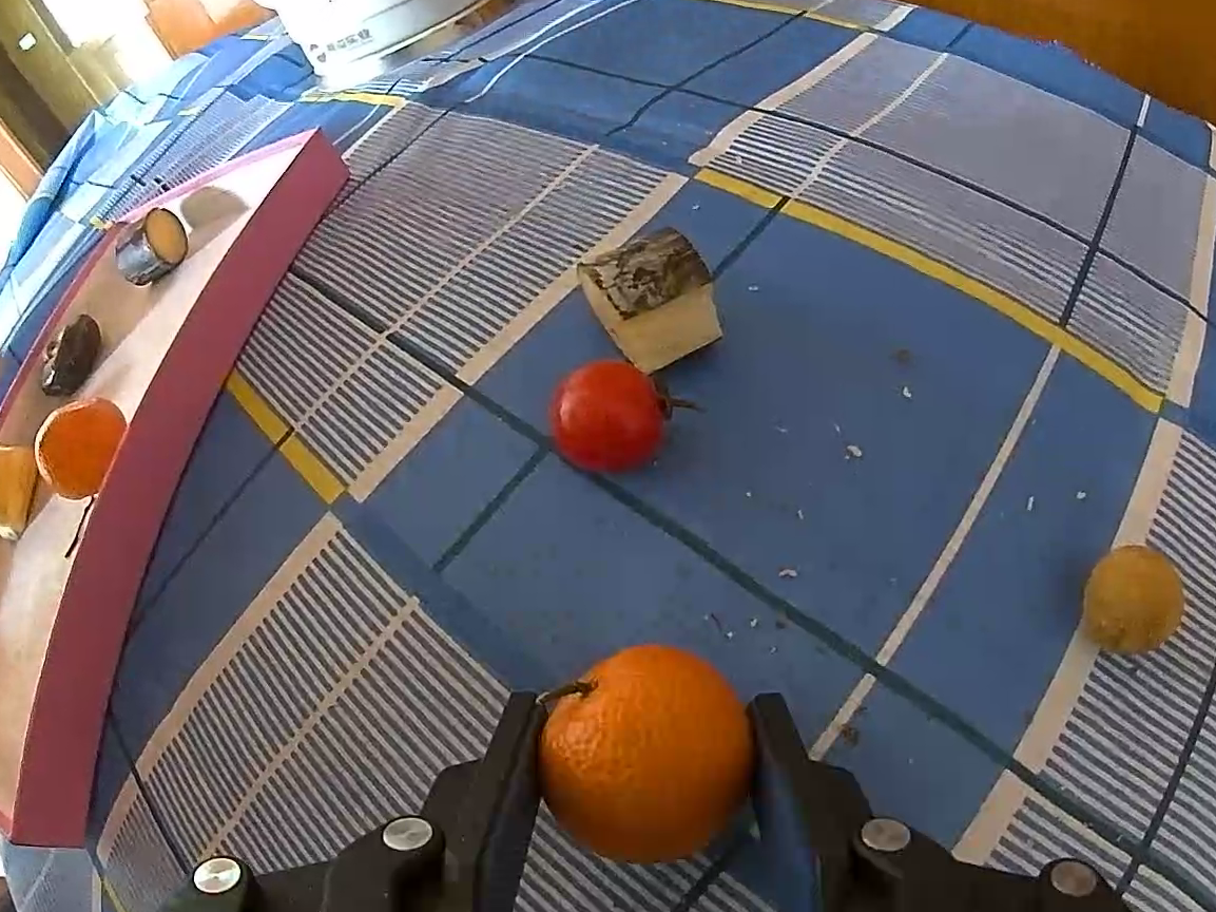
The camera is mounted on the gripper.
Prompt: I'm about to grab the tomato. How wide is it? (Unit: inches) Use a full sentence.
Response: A grasp on the tomato requires a jaw opening of about 1.0 inches.

Prompt: What's farther from the viewpoint: the tangerine at pixel [649, 741] or the cloth at pixel [1029, 317]? Use a full sentence.
Response: Looking at the tangerine at pixel [649, 741] and the cloth at pixel [1029, 317], the one further back is the cloth.

